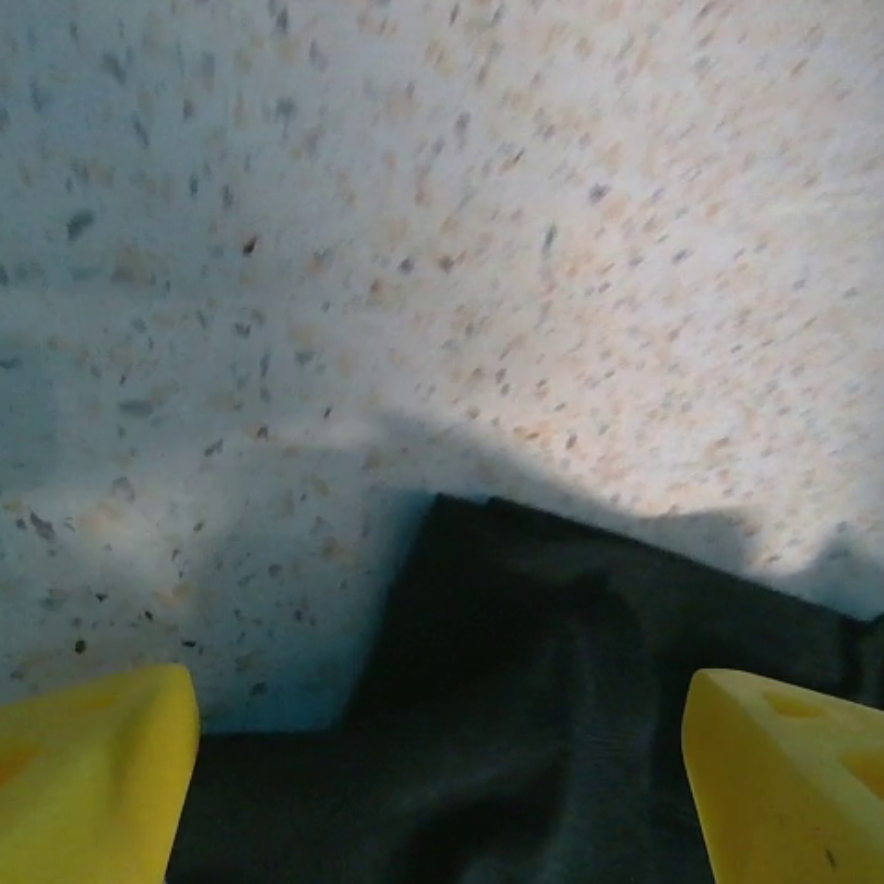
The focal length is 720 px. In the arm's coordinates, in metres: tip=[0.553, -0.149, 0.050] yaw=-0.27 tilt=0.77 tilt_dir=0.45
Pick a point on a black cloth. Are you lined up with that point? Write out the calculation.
Black cloth: pixel (442, 765)
Going straight down, the gripper lands at: (329, 649)
Error right in the image ≈ 0.007 m
Error up in the image ≈ -0.013 m
Image right, in the arm's axes = (cos(yaw), sin(yaw)) = (cos(-0.27), sin(-0.27)) = (0.964, -0.267)
Image up, in the arm's axes = (-sin(yaw), cos(yaw)) = (0.267, 0.964)
Move = error right × image right + error up × image up = 0.007 × (0.964, -0.267) + (-0.013) × (0.267, 0.964) = (0.003, -0.014) m
Goal = tip + move = (0.553, -0.149) + (0.003, -0.014) = (0.556, -0.163) m
Distance to move = √(0.003² + (-0.014)²) = 0.014 m
Lined up (within 0.02 m)? 0.014 < 0.02, so yes
